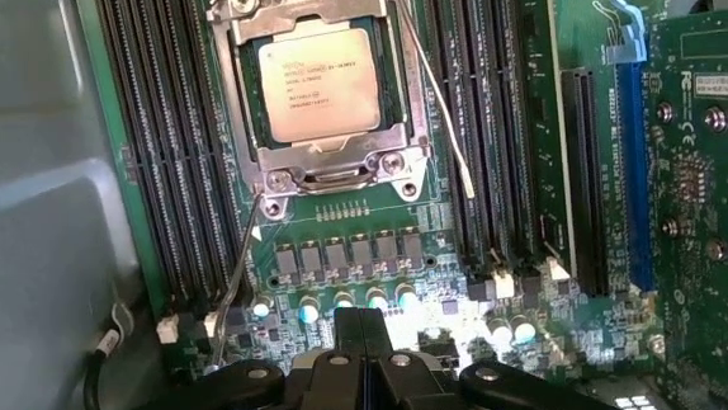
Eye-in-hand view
width of the cpu at pixel (320, 83) (mm)	44
the cpu at pixel (320, 83) depth (from camera) (mm)	191
